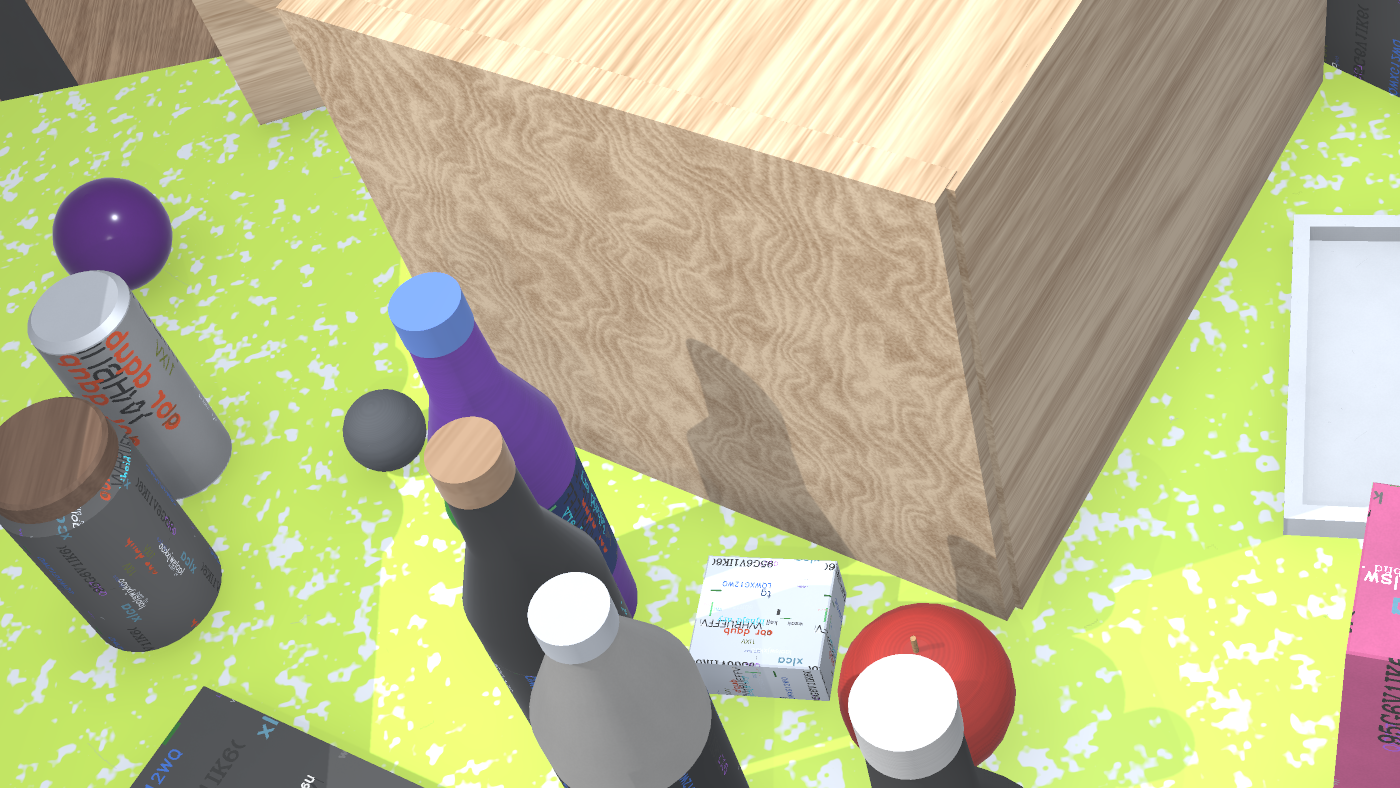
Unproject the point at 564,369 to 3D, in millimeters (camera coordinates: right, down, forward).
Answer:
(-65, -12, 931)

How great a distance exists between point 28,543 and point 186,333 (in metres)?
0.238

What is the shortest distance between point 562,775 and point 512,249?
251 mm

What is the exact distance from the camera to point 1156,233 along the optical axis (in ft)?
2.871

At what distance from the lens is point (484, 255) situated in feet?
2.896

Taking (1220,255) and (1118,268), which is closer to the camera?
(1118,268)

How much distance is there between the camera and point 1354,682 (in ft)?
2.014

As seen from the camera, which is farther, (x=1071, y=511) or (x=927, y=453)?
(x=1071, y=511)

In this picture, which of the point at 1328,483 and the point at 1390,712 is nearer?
the point at 1390,712

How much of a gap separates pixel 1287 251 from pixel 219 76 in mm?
675

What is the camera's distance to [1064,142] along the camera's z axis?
2.430ft

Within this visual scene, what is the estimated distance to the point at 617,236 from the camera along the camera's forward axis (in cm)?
80.2

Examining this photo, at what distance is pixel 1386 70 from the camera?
1.013m

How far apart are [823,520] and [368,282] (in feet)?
1.110

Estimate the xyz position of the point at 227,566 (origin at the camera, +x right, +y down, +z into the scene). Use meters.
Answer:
(-0.244, 0.089, 0.998)

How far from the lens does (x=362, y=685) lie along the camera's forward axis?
935mm

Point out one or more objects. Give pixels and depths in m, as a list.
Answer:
- bottle (620, 697): 0.694 m
- can (130, 377): 0.954 m

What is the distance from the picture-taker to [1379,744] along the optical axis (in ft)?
2.100
